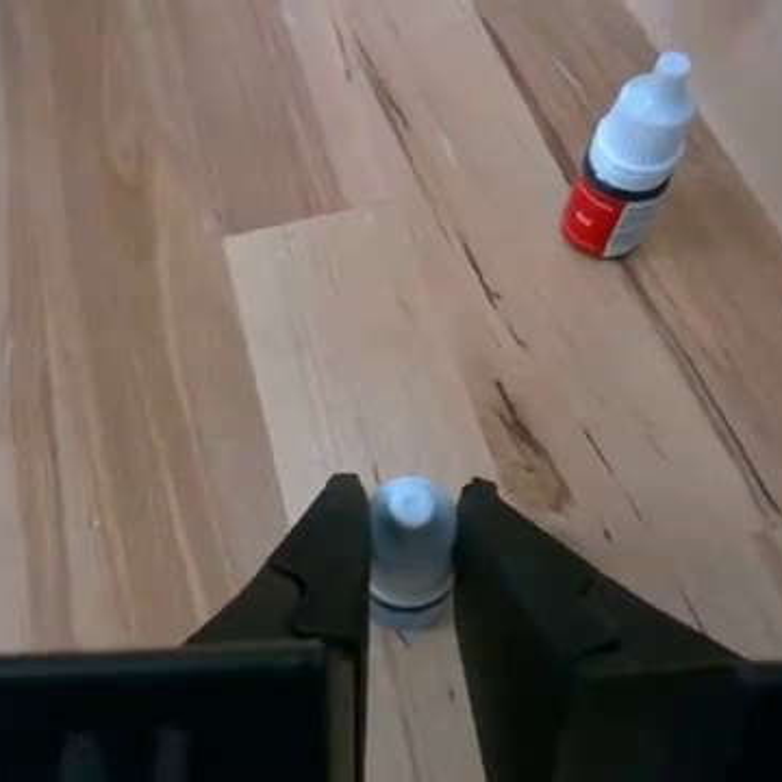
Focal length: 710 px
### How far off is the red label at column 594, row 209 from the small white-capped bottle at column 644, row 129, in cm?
Somewhere around 2.2 centimeters.

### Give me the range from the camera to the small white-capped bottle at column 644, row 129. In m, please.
I'd estimate 0.135 meters.

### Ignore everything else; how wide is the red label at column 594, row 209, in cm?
Around 1.2 centimeters across.

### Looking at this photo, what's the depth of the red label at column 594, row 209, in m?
0.154 meters or so.

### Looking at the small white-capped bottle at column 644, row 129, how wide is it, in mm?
I'd say 17 millimeters.

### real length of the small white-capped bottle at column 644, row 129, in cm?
I'd say 4.6 centimeters.

